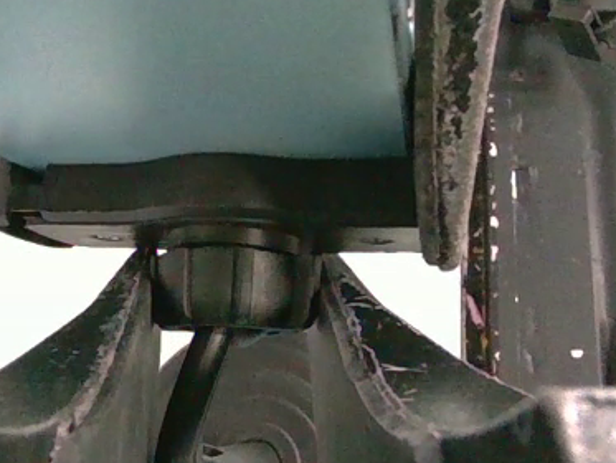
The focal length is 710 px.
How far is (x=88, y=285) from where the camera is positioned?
1.057ft

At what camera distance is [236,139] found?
109mm

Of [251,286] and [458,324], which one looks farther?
[458,324]

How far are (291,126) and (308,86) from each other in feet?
0.041

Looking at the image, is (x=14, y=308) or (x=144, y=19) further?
(x=14, y=308)

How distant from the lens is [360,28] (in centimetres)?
7.8

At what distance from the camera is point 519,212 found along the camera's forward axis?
0.310 metres

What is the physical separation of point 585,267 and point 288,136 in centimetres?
22.7

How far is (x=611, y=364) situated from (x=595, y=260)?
4.1 cm

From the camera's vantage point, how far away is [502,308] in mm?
300

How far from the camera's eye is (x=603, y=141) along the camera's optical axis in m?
0.314

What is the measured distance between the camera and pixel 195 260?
0.121 metres

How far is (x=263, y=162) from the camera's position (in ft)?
0.378

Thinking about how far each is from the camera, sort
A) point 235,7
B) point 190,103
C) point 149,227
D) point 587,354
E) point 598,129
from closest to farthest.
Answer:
point 235,7 → point 190,103 → point 149,227 → point 587,354 → point 598,129

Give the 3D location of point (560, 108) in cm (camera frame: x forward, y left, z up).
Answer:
(32.1, -11.2, 5.5)

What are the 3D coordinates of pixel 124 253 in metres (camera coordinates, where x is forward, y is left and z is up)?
(0.323, 0.085, -0.010)

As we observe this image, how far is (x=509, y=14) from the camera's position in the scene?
334 millimetres

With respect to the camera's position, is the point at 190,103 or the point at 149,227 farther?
the point at 149,227

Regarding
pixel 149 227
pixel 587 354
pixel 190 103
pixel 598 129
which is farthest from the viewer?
pixel 598 129

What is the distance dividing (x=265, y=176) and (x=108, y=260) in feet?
0.744

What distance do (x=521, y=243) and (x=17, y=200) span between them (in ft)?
0.768

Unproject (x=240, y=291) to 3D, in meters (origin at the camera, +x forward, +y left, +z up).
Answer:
(0.120, 0.012, -0.010)

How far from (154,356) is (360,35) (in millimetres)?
46
